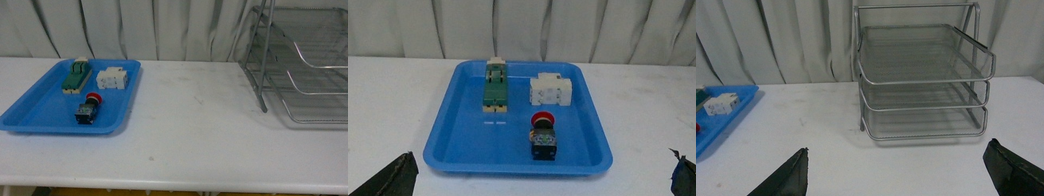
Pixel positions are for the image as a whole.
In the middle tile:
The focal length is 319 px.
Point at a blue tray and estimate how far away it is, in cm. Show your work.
Position in the image: (465, 147)
Endpoints: (437, 115), (599, 121)
Span in pixels = sqrt((599 - 437)**2 + (121 - 115)**2) = 162 px
Real span ~ 26.4 cm
Distance = focal length * real span / span in pixels = 319 * 26.4 / 162 = 52.0 cm
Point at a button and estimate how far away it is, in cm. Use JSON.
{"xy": [543, 135], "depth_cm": 47.4}
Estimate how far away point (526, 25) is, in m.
0.70
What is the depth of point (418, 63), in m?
0.75
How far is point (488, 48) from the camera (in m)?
0.74
